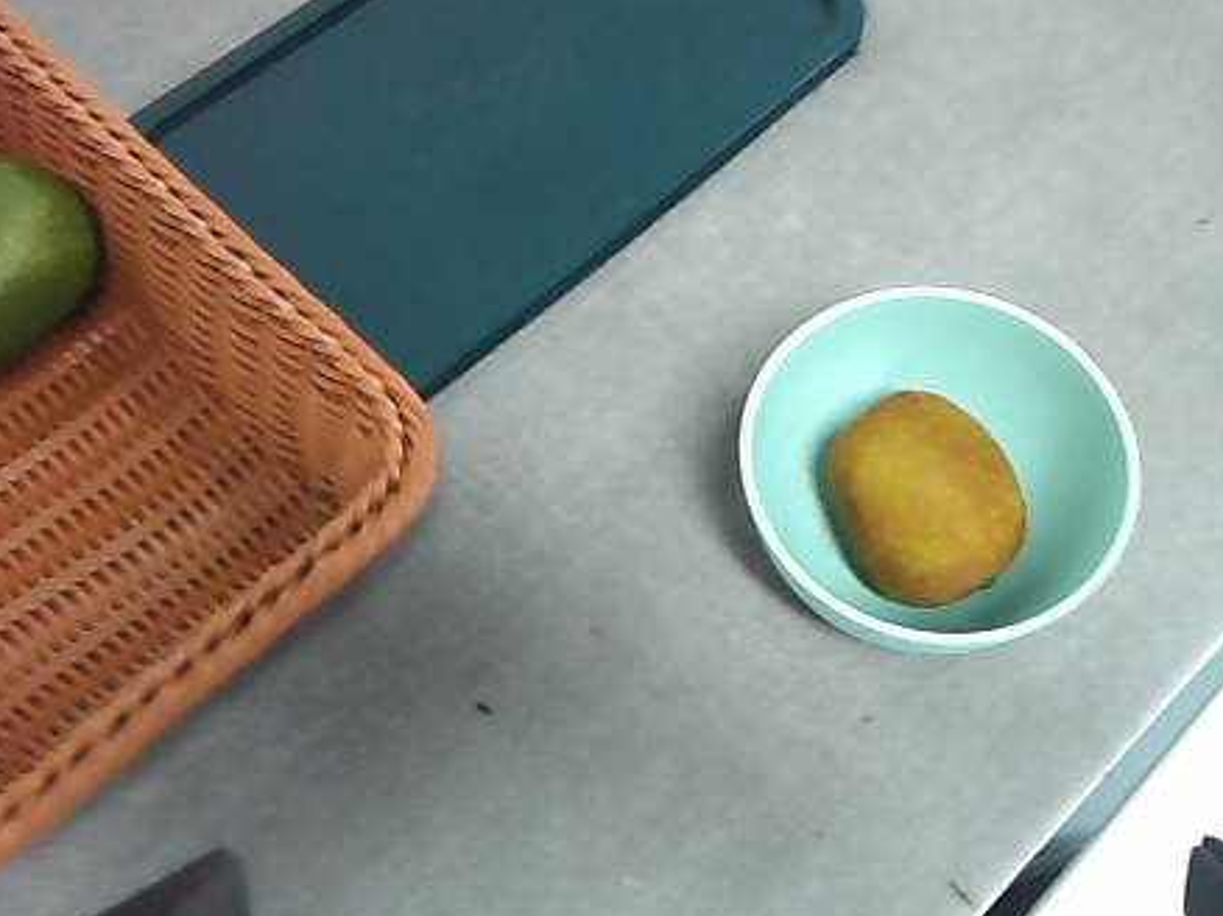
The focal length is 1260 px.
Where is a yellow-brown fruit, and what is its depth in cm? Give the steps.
Pixel: (922, 495)
Opposite edges: (871, 406), (976, 591)
Apparent span = √((976 - 871)² + (591 - 406)²) = 213 px
True span ≈ 6.8 cm
Depth = focal length · true span / apparent span = 1260 · 6.8 / 213 = 40.2 cm
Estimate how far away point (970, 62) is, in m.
0.51
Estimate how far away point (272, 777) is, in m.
0.39
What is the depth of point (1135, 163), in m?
0.49
